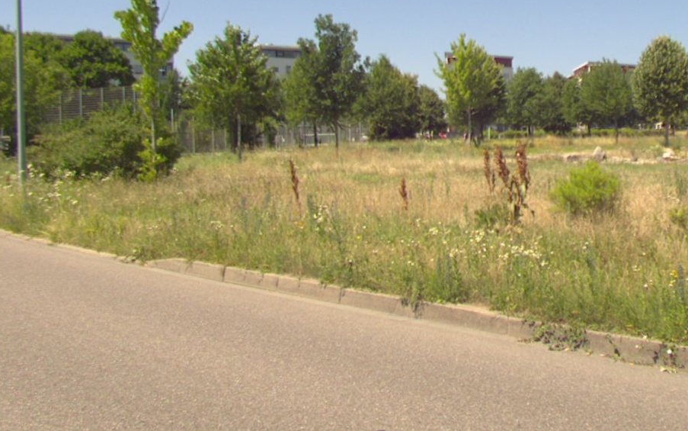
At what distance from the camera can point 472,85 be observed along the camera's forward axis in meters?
43.9

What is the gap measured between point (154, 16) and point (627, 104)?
51152 millimetres

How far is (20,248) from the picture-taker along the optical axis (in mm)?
13238

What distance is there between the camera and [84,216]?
14.8m

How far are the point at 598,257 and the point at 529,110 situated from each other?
66.2 meters

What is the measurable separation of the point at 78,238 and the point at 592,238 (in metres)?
7.93

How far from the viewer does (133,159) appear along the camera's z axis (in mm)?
21250

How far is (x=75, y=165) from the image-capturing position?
836 inches

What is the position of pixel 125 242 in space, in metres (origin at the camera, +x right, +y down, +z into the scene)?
(-3.05, 0.34, 11.40)

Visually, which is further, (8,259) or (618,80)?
(618,80)

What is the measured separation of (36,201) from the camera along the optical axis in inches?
630

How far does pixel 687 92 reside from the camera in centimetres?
4860

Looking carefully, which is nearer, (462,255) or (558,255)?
(558,255)

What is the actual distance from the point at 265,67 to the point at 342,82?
2319 cm

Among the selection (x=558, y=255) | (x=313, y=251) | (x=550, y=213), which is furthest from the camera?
(x=550, y=213)

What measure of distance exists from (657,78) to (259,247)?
46.7m

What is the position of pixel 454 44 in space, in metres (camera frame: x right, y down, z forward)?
(6.41, -9.62, 43.07)

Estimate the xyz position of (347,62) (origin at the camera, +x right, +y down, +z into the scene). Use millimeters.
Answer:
(277, -9752, 49806)

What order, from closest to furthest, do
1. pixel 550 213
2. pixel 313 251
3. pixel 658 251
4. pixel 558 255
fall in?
1. pixel 658 251
2. pixel 558 255
3. pixel 313 251
4. pixel 550 213

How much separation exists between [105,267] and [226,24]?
18710 millimetres

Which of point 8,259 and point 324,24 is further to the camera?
point 324,24

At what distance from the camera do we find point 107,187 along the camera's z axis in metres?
18.7

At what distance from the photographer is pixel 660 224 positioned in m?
8.91
